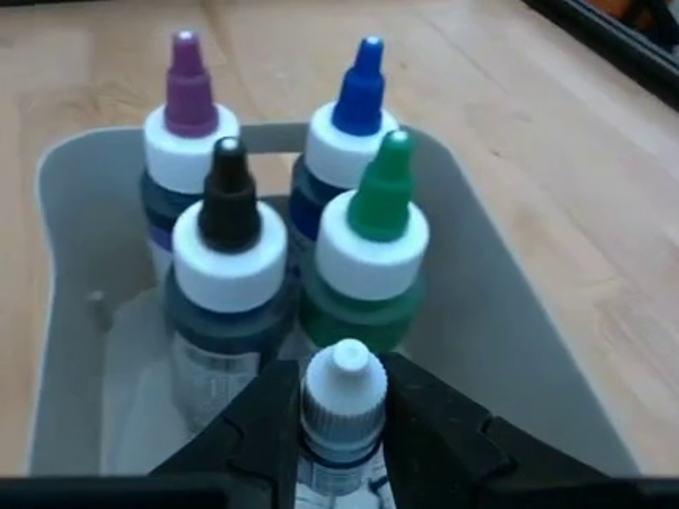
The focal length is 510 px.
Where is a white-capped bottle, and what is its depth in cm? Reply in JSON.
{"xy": [343, 412], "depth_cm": 8.9}
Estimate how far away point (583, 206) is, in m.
0.29
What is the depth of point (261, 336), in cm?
13.2
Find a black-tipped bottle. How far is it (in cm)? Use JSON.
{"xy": [228, 250], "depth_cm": 11.7}
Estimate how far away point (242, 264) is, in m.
0.12
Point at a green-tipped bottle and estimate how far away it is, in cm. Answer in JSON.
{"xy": [376, 236], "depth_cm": 12.0}
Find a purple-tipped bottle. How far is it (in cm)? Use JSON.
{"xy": [189, 134], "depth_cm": 13.9}
